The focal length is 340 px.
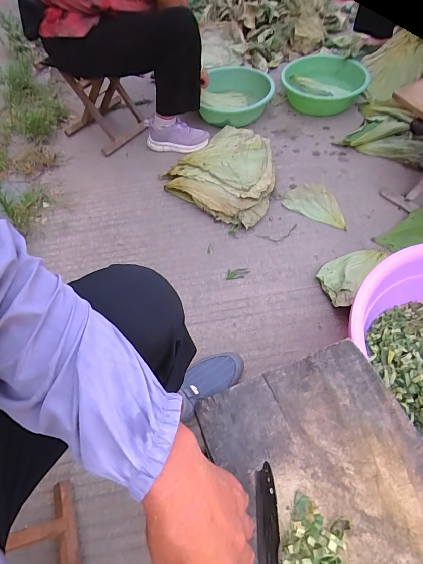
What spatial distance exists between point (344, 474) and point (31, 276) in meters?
0.468

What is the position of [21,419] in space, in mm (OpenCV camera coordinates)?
(-162, 118, 295)

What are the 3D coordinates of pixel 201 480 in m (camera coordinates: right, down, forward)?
(-0.008, 0.163, 0.282)

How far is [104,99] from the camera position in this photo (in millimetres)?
1420

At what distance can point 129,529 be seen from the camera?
0.684 m

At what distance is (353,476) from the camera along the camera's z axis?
0.472 meters

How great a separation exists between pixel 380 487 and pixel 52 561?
627mm

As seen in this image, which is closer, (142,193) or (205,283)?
(205,283)

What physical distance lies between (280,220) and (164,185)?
0.427 metres

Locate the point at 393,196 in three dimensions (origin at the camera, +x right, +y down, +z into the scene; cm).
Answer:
(58.6, -27.4, 110.8)

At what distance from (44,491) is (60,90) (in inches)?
70.40

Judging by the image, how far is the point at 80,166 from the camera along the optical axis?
1.365m

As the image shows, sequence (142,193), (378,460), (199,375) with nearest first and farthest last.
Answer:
(378,460), (199,375), (142,193)

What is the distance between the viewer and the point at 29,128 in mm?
1409

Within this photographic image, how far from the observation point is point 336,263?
98.7 cm

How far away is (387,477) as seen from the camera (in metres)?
0.469

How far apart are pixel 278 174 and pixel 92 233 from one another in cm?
68.0

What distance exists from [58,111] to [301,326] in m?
1.418

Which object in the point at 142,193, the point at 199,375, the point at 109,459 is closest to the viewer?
the point at 109,459

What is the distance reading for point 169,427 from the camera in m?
0.279

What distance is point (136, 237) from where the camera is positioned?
108.6cm

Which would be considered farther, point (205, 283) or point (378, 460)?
point (205, 283)

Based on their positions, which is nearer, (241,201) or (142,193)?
(241,201)
